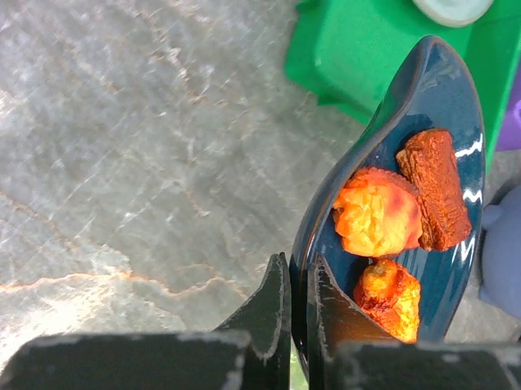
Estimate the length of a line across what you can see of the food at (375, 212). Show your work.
Physical size ≈ 3.7 cm
Endpoints: (371, 168), (381, 257)
Size in pixels = √((381 − 371)² + (257 − 168)²) = 90 px
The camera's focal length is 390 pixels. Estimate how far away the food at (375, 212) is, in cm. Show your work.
Distance from the camera = focal length × physical size ÷ size in pixels = 390 × 3.7 ÷ 90 = 16.0 cm
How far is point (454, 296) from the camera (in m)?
0.235
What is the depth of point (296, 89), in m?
0.313
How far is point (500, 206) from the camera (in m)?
0.522
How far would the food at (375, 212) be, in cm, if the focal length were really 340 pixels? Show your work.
Distance from the camera = focal length × physical size ÷ size in pixels = 340 × 3.7 ÷ 90 = 14.0 cm
